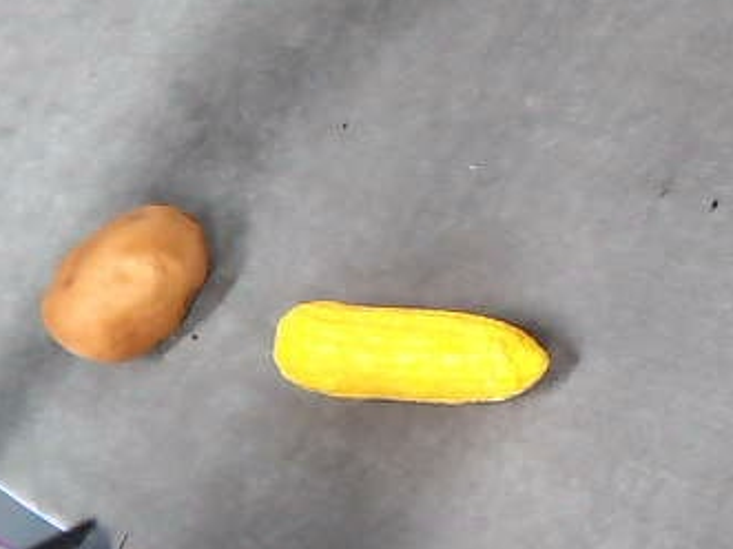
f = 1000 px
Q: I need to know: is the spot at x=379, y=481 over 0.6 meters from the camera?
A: No.
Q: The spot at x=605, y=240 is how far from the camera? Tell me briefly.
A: Approximately 0.446 meters.
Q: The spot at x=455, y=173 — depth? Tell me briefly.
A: Estimated at 0.505 meters.
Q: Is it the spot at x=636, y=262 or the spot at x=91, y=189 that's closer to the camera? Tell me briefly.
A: The spot at x=636, y=262, I think.
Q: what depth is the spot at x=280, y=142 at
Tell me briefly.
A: About 0.577 meters from the camera.
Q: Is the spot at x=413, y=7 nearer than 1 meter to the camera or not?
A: Yes.
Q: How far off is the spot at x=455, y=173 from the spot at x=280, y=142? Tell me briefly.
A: Roughly 0.120 meters in a straight line.
